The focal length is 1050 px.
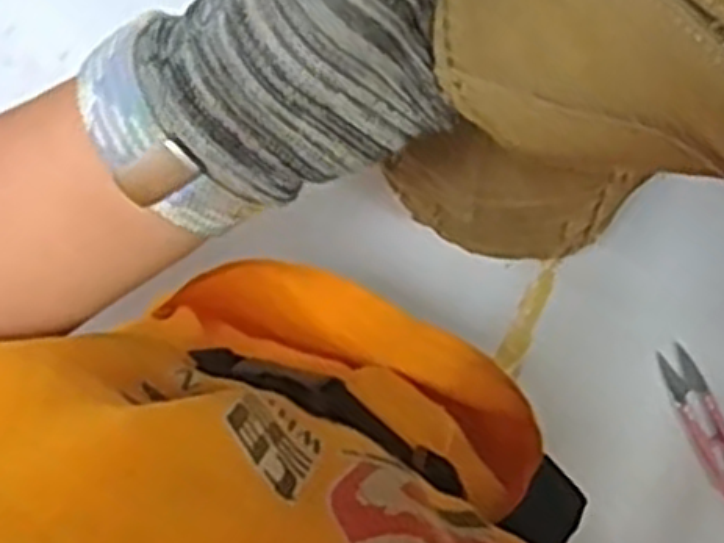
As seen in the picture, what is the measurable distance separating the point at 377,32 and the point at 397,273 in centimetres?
42.3

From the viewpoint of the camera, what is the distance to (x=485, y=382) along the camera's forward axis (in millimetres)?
514

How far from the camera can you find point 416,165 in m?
0.519

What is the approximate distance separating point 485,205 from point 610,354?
20.8 centimetres

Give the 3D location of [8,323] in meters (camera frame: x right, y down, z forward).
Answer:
(-0.111, 0.016, 0.334)

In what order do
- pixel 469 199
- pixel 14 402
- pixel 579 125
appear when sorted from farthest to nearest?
1. pixel 469 199
2. pixel 14 402
3. pixel 579 125

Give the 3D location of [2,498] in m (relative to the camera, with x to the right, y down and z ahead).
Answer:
(-0.084, 0.053, 0.251)

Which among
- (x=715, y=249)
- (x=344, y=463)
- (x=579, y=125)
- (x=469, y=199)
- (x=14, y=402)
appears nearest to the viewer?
(x=579, y=125)

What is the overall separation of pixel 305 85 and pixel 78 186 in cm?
8.3

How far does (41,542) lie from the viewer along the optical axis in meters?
0.247

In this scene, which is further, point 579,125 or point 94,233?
point 94,233

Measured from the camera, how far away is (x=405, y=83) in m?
0.280

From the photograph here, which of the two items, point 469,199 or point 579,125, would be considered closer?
point 579,125

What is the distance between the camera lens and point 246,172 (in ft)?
0.987

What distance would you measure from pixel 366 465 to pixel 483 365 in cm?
15.9

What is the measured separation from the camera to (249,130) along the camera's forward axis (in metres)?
0.286

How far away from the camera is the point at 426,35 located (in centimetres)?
27.7

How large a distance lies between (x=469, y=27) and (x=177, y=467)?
0.468 ft

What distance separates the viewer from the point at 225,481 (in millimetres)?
300

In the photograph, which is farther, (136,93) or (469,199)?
(469,199)

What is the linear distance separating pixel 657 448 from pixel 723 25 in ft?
1.637

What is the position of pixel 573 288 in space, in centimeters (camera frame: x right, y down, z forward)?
(13.7, 1.1, 67.8)

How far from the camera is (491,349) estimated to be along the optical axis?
0.670 metres
